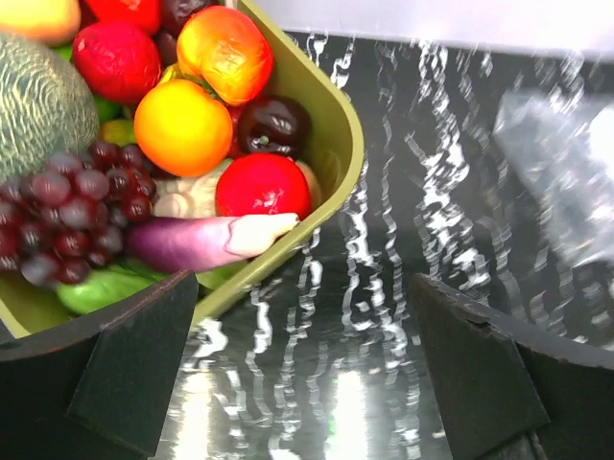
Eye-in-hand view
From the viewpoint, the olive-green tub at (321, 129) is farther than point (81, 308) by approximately 6.3 centimeters.
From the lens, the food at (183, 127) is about 28.2 centimeters away.
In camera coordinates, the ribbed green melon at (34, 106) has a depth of 24.7 centimeters.
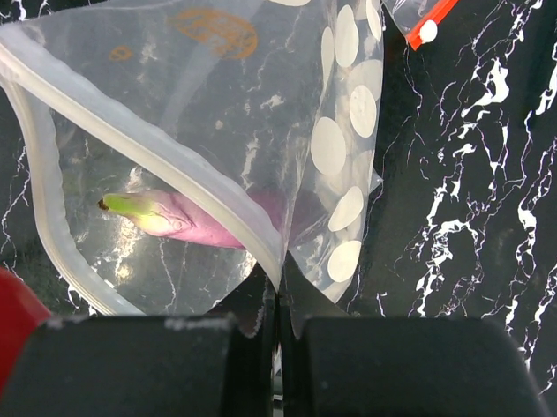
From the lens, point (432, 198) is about 34.3 centimeters away.
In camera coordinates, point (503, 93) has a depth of 32.1 centimeters.
